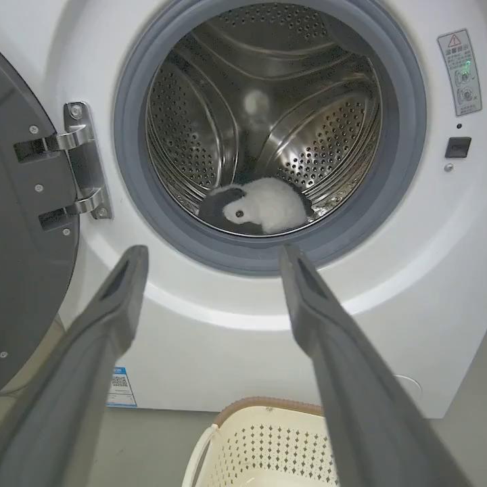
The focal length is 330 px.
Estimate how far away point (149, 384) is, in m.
0.558
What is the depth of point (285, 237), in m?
0.481
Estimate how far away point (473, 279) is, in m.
0.399
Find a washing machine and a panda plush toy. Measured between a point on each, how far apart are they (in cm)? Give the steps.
Washing machine: pixel (23, 130), depth ≈ 30.9 cm
Panda plush toy: pixel (260, 217), depth ≈ 50.0 cm
Gap in the image plane ≈ 25.8 cm
Depth gap = 50.0 - 30.9 = 19.1 cm
Straight-line distance = √(gap in the image plane² + depth gap²) = √(25.8² + 19.1²) = 32.1 cm
